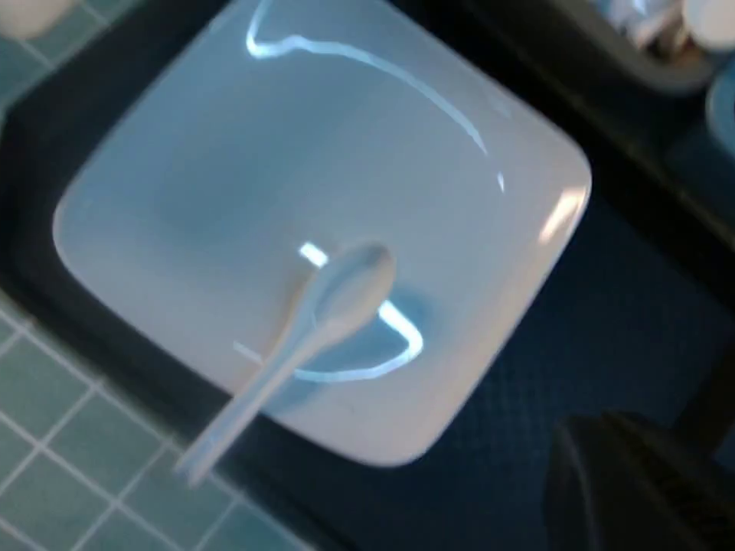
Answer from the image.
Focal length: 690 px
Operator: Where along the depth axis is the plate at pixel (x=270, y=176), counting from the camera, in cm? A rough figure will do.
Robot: 39 cm
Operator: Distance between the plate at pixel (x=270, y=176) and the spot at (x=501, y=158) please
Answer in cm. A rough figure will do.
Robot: 14 cm
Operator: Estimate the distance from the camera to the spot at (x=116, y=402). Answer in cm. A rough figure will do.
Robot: 36 cm
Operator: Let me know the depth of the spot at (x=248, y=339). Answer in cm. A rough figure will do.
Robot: 37 cm
